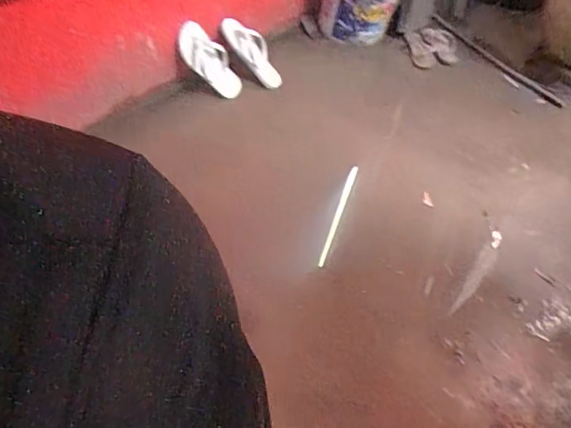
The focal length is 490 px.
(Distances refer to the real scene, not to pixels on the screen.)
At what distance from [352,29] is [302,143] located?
17.26 inches

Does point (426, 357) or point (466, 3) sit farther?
point (466, 3)

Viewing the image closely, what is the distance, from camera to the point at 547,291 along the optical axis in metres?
1.200

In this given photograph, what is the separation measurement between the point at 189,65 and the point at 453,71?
40.90 inches

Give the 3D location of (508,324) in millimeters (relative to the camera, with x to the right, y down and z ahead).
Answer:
(513, 255, 1126)

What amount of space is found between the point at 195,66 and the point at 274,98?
267 millimetres

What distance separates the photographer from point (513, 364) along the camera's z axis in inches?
40.61

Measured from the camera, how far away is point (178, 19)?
1.240 metres

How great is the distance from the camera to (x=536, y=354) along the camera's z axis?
105.9 cm

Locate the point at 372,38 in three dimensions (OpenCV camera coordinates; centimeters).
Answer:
(31.8, -63.8, 178.1)

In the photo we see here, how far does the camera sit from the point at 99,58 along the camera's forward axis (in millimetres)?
1116

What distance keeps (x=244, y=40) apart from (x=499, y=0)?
1077 millimetres

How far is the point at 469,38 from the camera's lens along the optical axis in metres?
1.969

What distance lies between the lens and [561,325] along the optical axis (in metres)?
1.114

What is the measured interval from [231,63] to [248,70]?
0.059 m

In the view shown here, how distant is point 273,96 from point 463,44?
81.2 cm

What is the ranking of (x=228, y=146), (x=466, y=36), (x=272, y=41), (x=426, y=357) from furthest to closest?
1. (x=466, y=36)
2. (x=272, y=41)
3. (x=228, y=146)
4. (x=426, y=357)

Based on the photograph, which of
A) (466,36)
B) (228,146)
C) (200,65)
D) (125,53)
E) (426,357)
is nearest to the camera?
(426,357)

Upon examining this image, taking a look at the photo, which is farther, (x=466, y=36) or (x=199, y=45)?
(x=466, y=36)

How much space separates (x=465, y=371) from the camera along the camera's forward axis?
3.324 ft

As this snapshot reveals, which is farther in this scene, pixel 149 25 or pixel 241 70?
pixel 241 70

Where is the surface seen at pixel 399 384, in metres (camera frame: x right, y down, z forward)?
(0.229, 0.343, 0.989)

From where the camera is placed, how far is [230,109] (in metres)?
1.458
